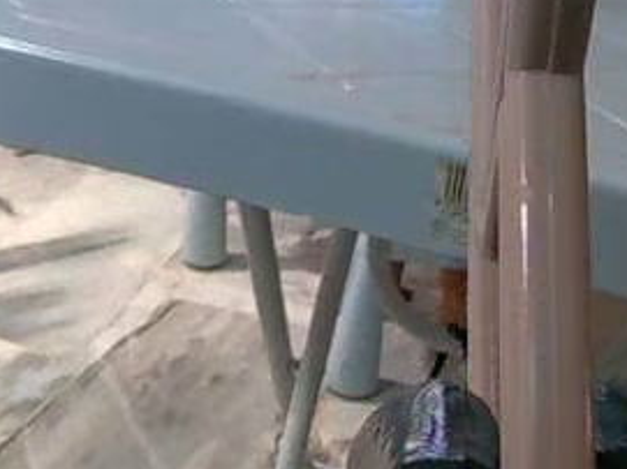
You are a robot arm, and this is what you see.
Quick sanity check: the point at (x=91, y=375) more than 800 millimeters out from the camera?
=> yes
i need the depth for the point at (x=431, y=190)
No need to be exact.
=> 325 millimeters
What is the depth value of the point at (x=366, y=435)? No need to be exact.
=> 90 millimeters
distance from camera to the point at (x=24, y=8)? No need to be exact.
=> 419 millimeters
What's the depth of the point at (x=419, y=123) in this frame? No need to be exact.
=> 331 millimeters
In this picture, how far from the camera is the point at (x=100, y=68)? No need to be exact.
=> 359 millimeters
Estimate the real-world distance between the point at (x=419, y=123) and the point at (x=366, y=435). No need to be exact.
=> 250 millimeters
